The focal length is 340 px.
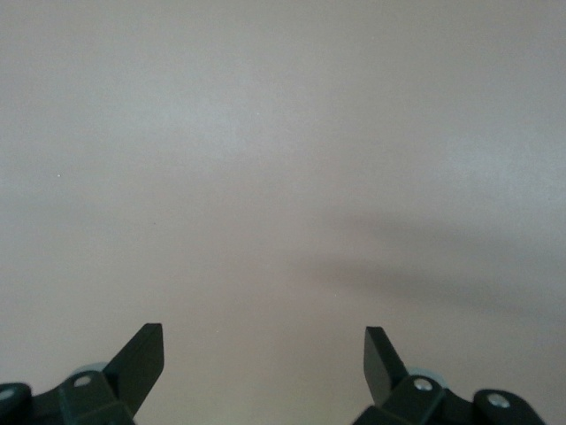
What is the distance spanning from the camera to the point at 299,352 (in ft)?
2.089

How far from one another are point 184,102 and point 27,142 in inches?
11.96

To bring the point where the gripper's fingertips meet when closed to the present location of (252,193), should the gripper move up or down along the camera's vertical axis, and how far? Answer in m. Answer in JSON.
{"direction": "up", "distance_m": 0.102}

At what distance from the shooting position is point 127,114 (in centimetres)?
60.2

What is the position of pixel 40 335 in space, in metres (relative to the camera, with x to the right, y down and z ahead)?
(-0.484, 0.234, 0.669)

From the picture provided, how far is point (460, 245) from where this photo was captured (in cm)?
59.1

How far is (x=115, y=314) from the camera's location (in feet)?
2.143

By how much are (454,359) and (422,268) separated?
181 mm

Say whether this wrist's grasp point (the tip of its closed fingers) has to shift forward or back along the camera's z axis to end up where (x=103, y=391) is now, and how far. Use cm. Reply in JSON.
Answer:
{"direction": "back", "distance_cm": 6.5}

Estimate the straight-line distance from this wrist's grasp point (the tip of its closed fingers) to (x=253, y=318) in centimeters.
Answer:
49.0

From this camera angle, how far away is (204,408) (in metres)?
0.666

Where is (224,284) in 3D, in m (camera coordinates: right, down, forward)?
(-0.113, 0.125, 0.630)

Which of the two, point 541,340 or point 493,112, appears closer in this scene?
point 493,112

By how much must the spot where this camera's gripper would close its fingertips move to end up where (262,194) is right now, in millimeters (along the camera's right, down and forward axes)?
(-31, -101, 440)

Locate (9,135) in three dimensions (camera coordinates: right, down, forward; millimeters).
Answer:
(-506, -149, 622)

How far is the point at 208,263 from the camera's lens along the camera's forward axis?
24.69 inches

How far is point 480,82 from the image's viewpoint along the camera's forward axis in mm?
555

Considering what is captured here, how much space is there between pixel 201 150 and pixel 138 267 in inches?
9.79

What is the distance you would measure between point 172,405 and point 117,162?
1.570ft

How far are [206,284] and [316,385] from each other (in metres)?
0.281

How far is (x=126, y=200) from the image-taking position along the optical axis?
2.043 feet

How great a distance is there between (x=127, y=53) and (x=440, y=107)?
0.541m

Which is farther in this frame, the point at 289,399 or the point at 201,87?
the point at 289,399

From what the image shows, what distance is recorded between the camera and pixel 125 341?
65.9 centimetres
